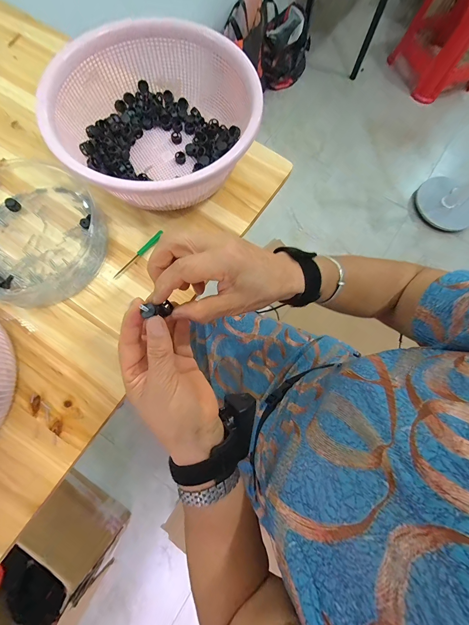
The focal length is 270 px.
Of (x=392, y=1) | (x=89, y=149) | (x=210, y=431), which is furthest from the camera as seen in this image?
(x=392, y=1)

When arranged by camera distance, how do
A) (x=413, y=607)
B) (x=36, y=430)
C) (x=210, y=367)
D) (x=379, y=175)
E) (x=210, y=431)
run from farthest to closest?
(x=379, y=175)
(x=210, y=367)
(x=36, y=430)
(x=210, y=431)
(x=413, y=607)

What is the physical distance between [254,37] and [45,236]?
4.804 feet

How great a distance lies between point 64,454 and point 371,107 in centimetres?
173.3

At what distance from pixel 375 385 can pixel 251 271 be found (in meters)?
0.154

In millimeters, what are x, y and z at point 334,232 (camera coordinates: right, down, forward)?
(494, -397, 1330)

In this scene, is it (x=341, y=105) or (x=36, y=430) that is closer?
(x=36, y=430)

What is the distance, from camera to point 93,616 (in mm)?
869

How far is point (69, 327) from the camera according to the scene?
372 mm

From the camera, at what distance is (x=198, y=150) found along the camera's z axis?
1.394 ft

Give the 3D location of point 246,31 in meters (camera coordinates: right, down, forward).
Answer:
(0.053, -1.264, 1.210)

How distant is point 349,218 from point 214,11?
1210mm

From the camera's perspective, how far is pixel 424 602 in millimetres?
134

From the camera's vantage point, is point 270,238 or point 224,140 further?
point 270,238

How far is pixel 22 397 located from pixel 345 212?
136.6 centimetres

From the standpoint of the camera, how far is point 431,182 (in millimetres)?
1378

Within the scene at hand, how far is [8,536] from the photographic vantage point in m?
0.308

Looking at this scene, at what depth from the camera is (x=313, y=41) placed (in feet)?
6.611

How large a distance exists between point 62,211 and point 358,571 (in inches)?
20.57

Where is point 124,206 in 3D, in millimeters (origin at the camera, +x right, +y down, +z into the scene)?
(-172, -166, 420)

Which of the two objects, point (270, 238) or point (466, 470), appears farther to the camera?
point (270, 238)

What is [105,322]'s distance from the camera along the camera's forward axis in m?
0.374

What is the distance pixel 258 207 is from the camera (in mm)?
427
